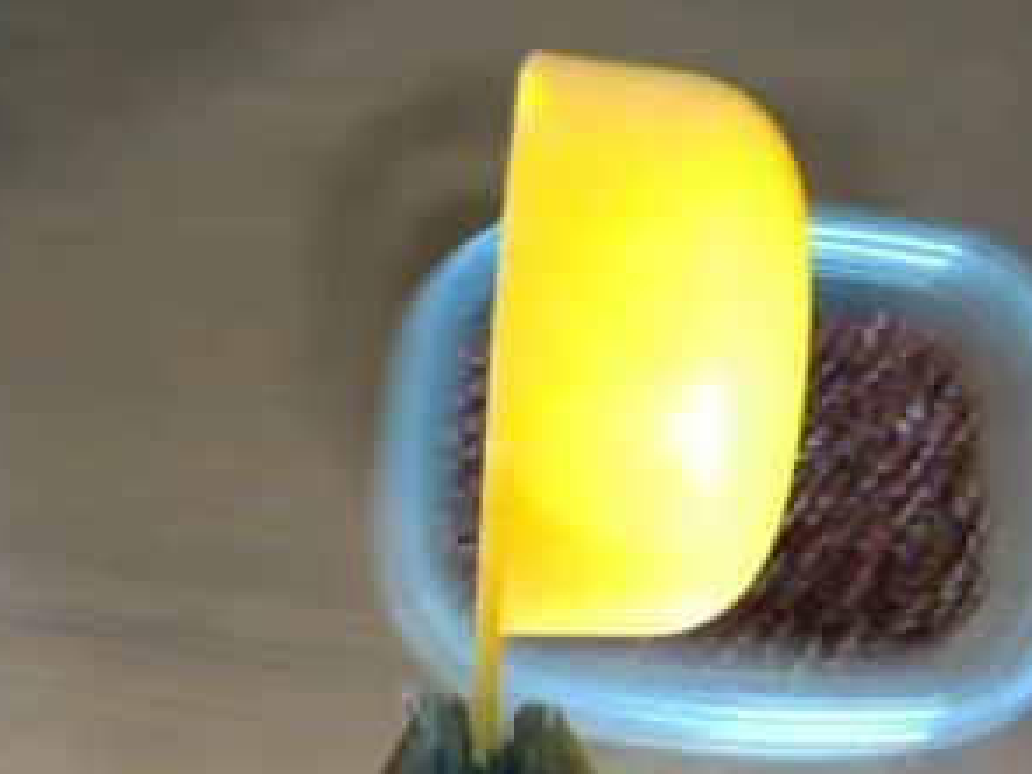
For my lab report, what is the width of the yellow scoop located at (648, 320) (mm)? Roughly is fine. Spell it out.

thirty millimetres

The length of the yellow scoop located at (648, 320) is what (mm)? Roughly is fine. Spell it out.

fifty-eight millimetres

